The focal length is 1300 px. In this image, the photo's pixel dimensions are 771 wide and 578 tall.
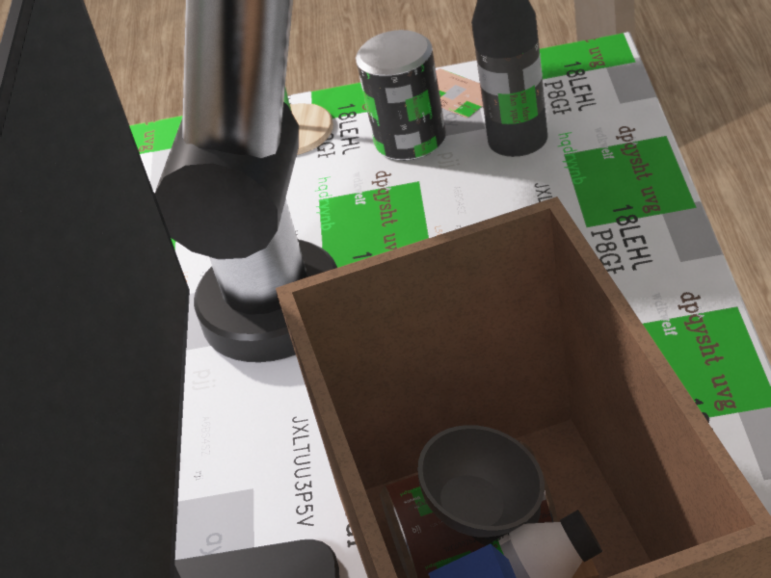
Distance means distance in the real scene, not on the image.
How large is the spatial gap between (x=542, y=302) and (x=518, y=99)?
1.168ft

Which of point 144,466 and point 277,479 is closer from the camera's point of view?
point 144,466

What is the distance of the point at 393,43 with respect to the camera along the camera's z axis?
1256mm

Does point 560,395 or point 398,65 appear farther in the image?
point 398,65

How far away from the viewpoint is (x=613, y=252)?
3.784ft

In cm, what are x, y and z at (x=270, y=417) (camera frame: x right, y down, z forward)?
(-9.5, 10.7, 107.7)

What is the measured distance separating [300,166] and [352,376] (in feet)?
1.47

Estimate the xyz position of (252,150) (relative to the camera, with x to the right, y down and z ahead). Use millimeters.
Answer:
(-103, -107, 1003)

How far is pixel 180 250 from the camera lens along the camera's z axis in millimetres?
1255

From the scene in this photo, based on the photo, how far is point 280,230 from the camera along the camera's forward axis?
1.08 meters

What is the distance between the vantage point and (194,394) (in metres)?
1.11

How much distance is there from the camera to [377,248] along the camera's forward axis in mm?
1211

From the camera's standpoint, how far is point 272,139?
3.323 feet

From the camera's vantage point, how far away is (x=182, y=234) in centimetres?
104.1

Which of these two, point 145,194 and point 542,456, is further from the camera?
point 542,456

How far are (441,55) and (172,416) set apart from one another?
6.291ft

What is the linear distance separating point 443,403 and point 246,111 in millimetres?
263

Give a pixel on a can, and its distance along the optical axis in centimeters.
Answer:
(402, 94), 124.1 centimeters
